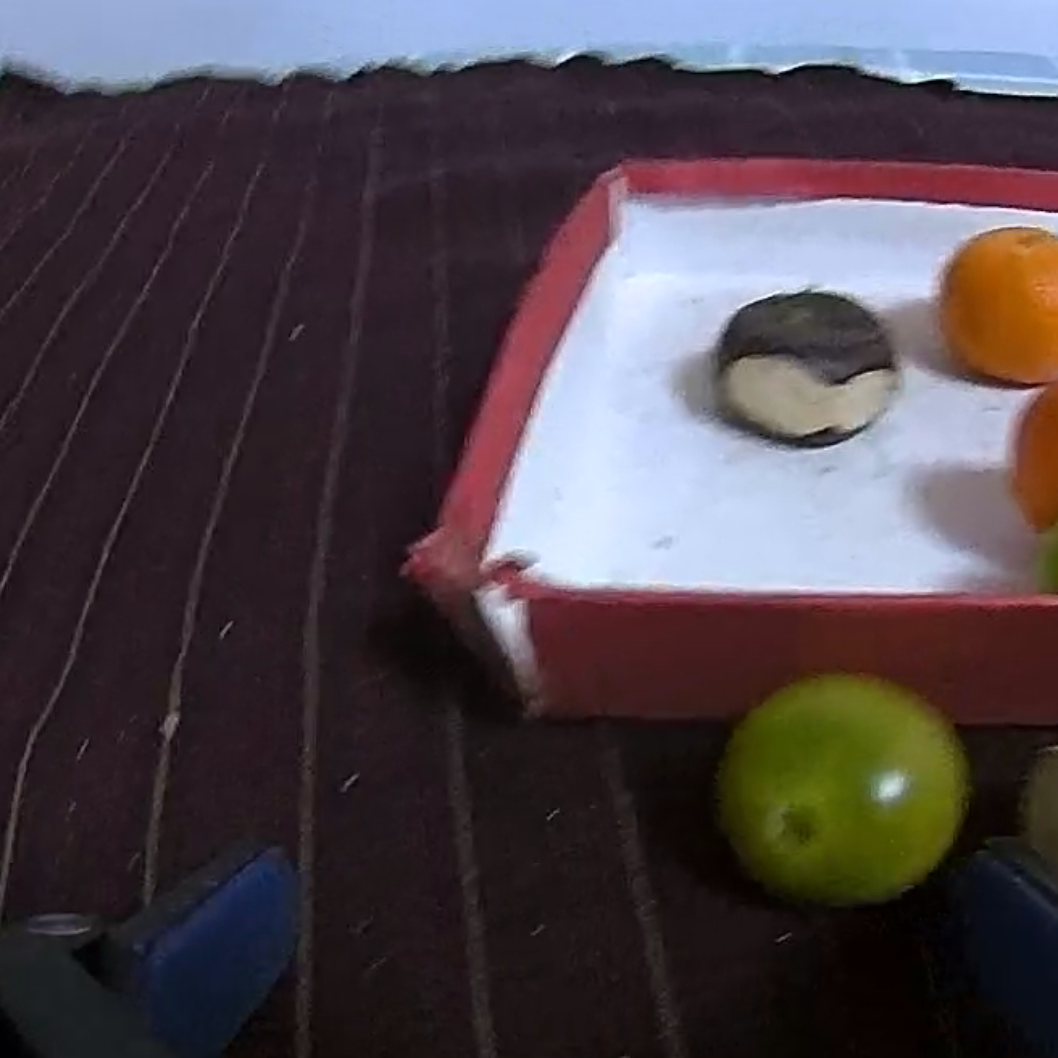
Input: Imagine someone sliding the dark striped cloth at pixel x=2, y=587 over to the green fruit at pixel x=845, y=776. Right or left, in the image?
Output: Right
Input: Is the green fruit at pixel x=845, y=776 narrow enough to fit between gripper fingers that open to 56 mm? (yes/no)
Output: Yes
Input: If the dark striped cloth at pixel x=2, y=587 were slid to the green fruit at pixel x=845, y=776, which way would it move in the image, down or up?
Output: Down
Input: For the dark striped cloth at pixel x=2, y=587 to reach the green fruit at pixel x=845, y=776, which depth direction relative to the camera is needed: farther or closer?
Output: Closer
